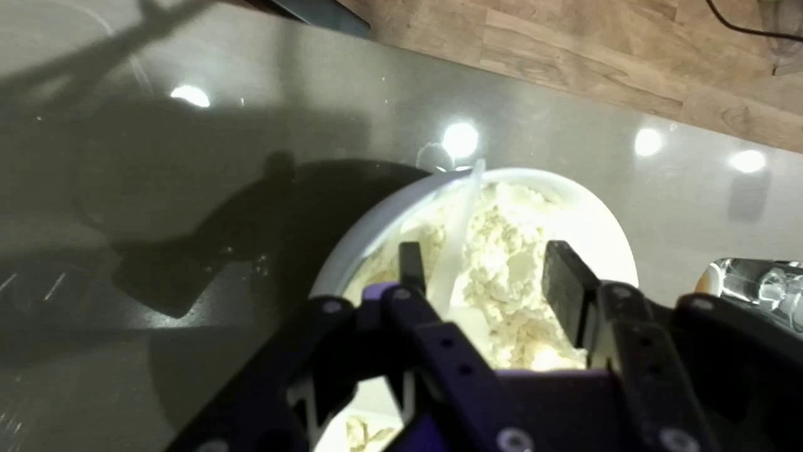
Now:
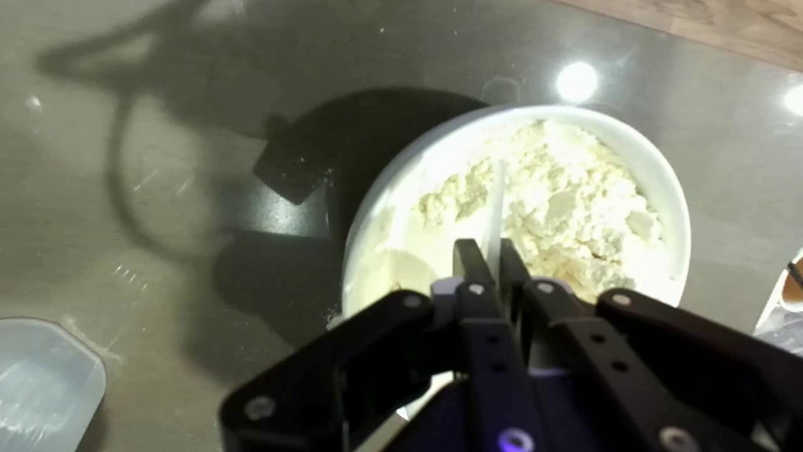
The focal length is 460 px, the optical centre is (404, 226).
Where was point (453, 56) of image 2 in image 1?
[386, 125]
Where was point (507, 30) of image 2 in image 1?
[435, 97]
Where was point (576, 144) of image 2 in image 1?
[530, 203]
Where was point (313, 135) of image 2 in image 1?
[242, 220]
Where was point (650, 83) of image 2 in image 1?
[565, 139]
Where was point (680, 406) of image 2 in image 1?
on the gripper
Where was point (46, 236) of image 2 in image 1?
out of view
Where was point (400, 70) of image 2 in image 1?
[333, 142]
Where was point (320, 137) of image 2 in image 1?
[249, 221]
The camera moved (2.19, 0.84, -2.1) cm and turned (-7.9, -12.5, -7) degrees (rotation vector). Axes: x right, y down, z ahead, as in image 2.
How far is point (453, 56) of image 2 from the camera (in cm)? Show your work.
Match in image 1: (386, 125)
Lens distortion: small
Corrected for the turn = (386, 125) rotated by (7.9, 12.5, 7) degrees = (506, 58)
Disparity in x = 506 - 453 = 53 px
Pixels from centre = 506 - 404 = 102 px
Depth = (focal length × move right - pixels from centre × move ahead) / disparity = (460 × 2.19 - 102 × (-2.1)) / 53 = (1007.4 - (-214.2)) / 53 = 1221.6 / 53 = 23.0 cm
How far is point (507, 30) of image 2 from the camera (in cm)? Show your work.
Match in image 1: (435, 97)
Lens distortion: small
Corrected for the turn = (435, 97) rotated by (7.9, 12.5, 7) degrees = (565, 29)
Disparity in x = 565 - 507 = 58 px
Pixels from centre = 565 - 404 = 161 px
Depth = (focal length × move right - pixels from centre × move ahead) / disparity = (460 × 2.19 - 161 × (-2.1)) / 58 = (1007.4 - (-338.1)) / 58 = 1345.5 / 58 = 23.2 cm
